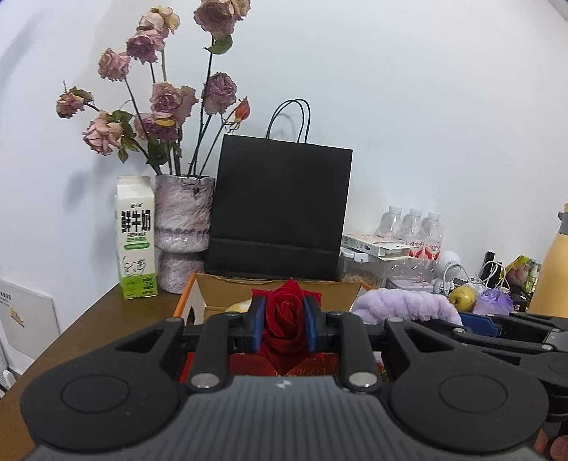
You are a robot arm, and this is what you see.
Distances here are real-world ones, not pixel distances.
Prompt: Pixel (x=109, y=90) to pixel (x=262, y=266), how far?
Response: 60.2 cm

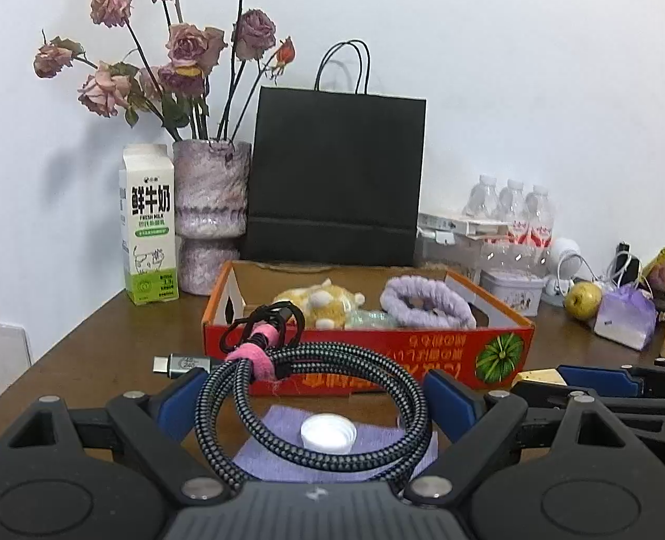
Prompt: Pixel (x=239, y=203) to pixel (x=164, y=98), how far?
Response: 20.3 cm

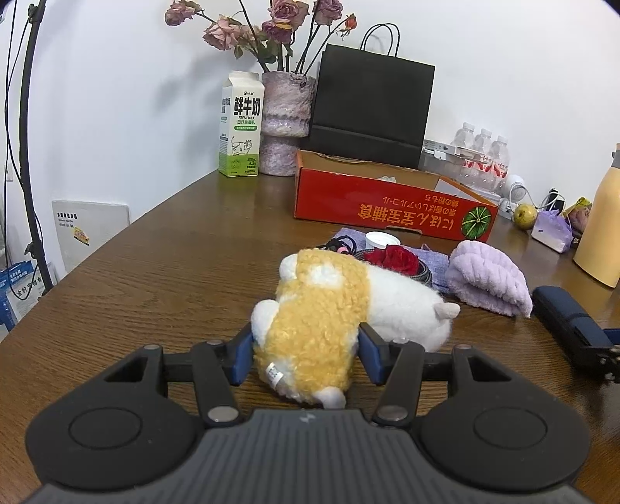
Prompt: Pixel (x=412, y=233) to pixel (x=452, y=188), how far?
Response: 22.3 cm

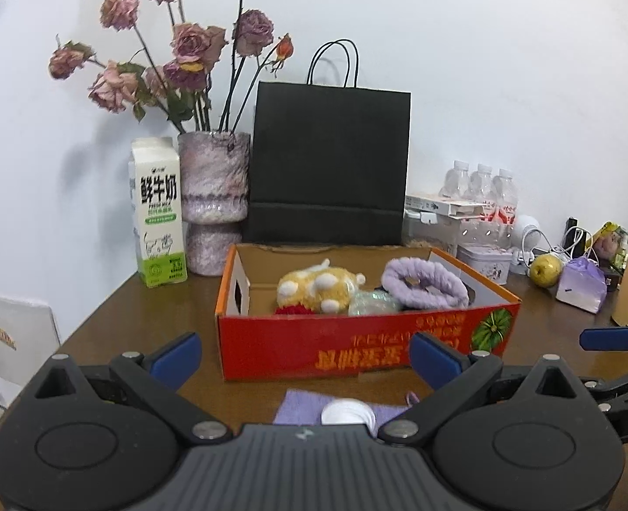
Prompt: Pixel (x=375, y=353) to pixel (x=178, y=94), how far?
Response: 47.4 cm

